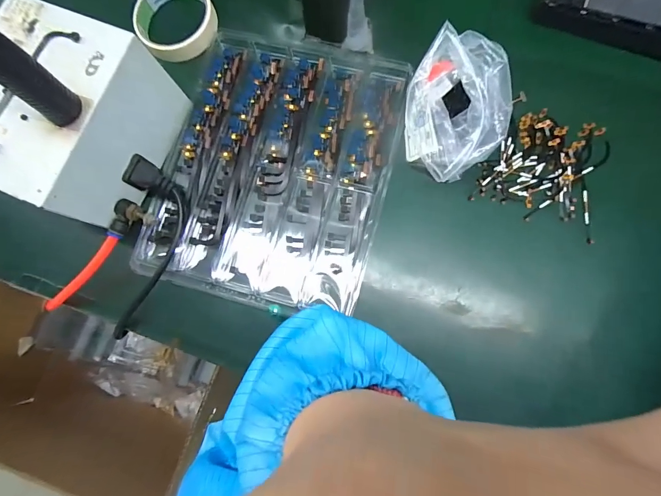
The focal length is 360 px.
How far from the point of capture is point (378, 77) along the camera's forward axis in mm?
375

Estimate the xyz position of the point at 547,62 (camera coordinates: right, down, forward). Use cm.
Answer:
(22.7, -19.4, 37.5)

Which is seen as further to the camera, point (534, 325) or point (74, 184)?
point (534, 325)

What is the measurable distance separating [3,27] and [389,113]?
34.2 cm

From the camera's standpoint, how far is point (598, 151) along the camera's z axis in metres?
0.341

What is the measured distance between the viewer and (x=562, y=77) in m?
0.366

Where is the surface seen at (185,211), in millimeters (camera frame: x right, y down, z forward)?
(-145, -36, 357)

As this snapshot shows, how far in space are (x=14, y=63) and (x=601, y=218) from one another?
477mm

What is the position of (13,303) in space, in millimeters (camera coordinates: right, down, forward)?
(-538, 93, 607)

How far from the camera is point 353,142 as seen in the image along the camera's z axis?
1.197ft

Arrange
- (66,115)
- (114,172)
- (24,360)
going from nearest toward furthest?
(66,115)
(114,172)
(24,360)

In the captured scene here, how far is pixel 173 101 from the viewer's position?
0.353 m

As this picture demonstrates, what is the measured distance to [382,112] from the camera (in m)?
0.369

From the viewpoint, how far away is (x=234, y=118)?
1.221 feet

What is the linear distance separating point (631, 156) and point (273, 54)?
1.206 ft

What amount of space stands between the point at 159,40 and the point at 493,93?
0.378 metres

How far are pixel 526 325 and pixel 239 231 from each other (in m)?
0.283

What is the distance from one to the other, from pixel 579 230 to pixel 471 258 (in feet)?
0.335

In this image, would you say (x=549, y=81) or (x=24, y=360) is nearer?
(x=549, y=81)

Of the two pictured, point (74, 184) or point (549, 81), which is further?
point (549, 81)

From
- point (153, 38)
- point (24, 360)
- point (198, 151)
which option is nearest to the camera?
point (198, 151)

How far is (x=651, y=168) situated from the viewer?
340mm

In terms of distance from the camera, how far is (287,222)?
35.7 centimetres
